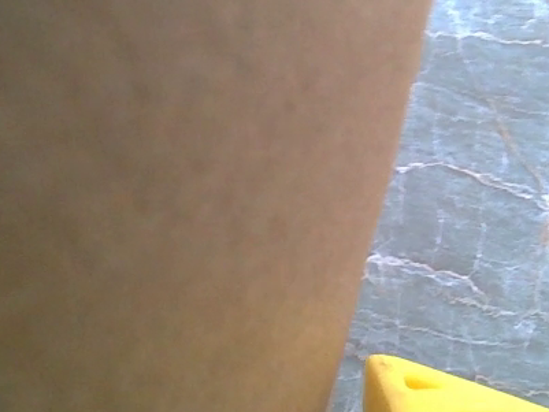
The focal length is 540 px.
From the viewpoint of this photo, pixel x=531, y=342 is 15.8 cm away.
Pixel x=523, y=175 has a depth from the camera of 18.3 cm.
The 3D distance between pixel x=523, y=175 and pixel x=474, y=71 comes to 4.9 cm.
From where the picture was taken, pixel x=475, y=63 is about 20.8 cm away.
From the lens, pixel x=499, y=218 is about 17.7 cm away.
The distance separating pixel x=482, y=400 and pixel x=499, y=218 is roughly 11.6 cm.
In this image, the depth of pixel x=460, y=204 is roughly 18.1 cm.
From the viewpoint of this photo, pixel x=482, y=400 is 7.3 cm away.
